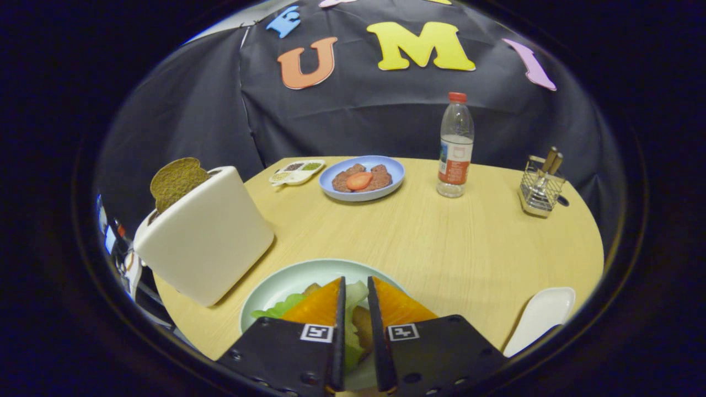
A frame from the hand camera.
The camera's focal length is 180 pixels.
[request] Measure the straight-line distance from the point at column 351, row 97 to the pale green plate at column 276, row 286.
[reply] Around 0.721 m.
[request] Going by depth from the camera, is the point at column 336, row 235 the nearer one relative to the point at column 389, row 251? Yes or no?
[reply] No.
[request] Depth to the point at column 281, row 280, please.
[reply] Around 0.197 m.
